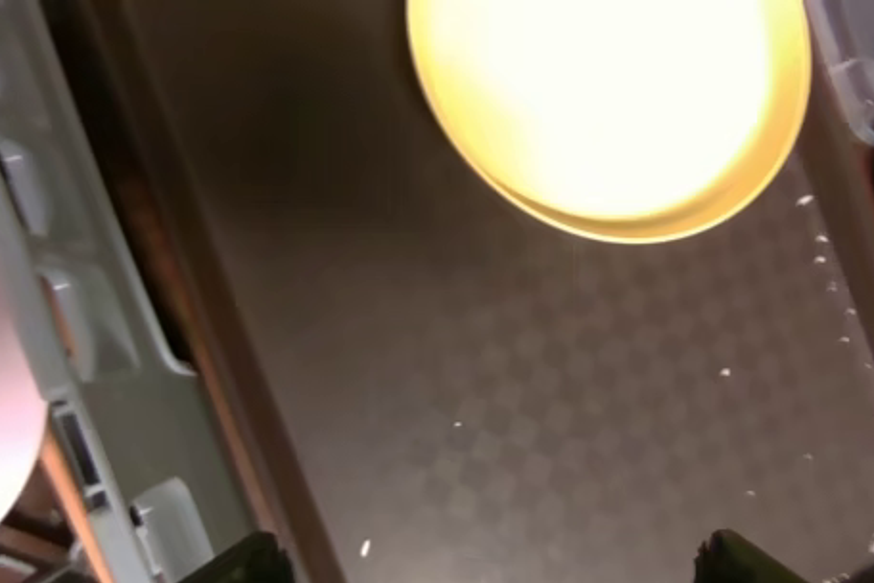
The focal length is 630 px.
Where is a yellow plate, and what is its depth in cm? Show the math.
Position in the image: (620, 104)
Opposite edges: (439, 121), (800, 121)
Size in pixels = 800 - 439 = 361 px
Physical size ≈ 16.4 cm
Depth = focal length · physical size / size in pixels = 630 · 16.4 / 361 = 28.6 cm
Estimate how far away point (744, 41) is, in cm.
29.3
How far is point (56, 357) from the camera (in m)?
0.149
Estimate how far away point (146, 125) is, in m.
0.243
